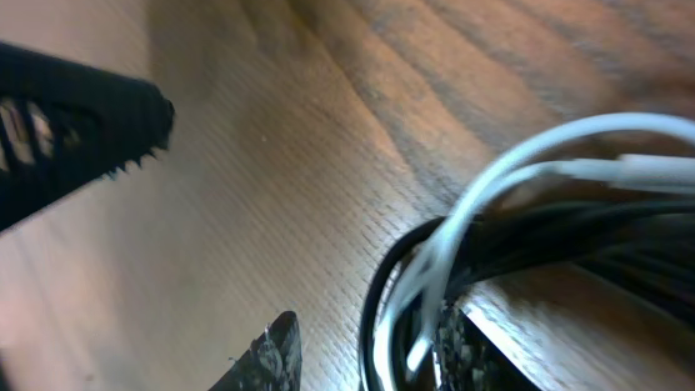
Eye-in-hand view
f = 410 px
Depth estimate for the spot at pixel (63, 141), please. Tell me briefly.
Maybe 96 millimetres.
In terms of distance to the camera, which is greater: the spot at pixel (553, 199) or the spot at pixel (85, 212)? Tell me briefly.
It would be the spot at pixel (85, 212).
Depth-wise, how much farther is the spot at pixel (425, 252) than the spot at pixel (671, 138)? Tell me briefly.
29 millimetres behind.
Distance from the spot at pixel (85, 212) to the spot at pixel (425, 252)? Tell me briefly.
Just about 213 millimetres.
